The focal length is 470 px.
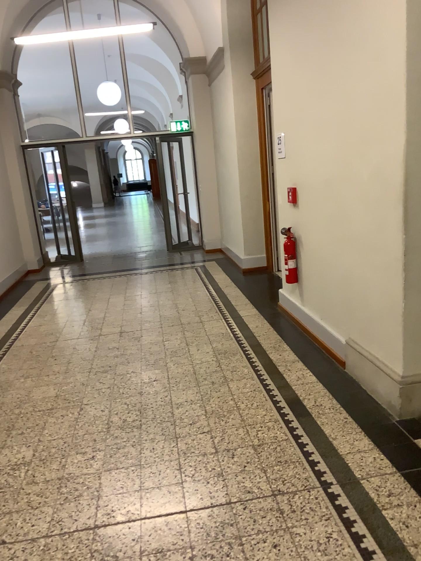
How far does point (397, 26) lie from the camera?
7.40 feet

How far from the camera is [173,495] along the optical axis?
2180 mm

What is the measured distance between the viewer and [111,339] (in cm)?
433

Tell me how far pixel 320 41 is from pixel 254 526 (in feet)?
9.55

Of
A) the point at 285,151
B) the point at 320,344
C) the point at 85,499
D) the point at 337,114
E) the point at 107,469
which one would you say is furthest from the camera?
the point at 285,151

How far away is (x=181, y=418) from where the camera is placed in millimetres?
2846

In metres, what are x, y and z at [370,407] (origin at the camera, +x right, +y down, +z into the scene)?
(0.95, 0.77, 2.77)

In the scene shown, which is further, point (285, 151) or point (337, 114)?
point (285, 151)

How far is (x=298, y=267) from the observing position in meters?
4.20

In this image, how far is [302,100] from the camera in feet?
11.8

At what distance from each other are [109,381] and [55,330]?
148 cm

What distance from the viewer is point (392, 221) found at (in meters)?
2.47

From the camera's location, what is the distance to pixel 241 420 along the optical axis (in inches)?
109

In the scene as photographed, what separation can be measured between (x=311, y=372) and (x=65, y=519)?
1.87 m

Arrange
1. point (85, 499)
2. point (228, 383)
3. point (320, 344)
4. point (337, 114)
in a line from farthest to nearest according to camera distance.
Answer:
1. point (320, 344)
2. point (228, 383)
3. point (337, 114)
4. point (85, 499)

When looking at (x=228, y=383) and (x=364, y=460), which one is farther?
(x=228, y=383)

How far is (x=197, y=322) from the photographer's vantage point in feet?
15.1

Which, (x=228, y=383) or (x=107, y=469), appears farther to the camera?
(x=228, y=383)

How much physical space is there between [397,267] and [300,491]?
1234mm

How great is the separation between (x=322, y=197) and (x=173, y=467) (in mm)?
2147

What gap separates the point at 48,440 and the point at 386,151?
98.4 inches

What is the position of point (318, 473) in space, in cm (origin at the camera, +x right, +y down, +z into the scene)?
(51, 93, 222)

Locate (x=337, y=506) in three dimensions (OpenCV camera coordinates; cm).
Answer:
(55, 98, 201)
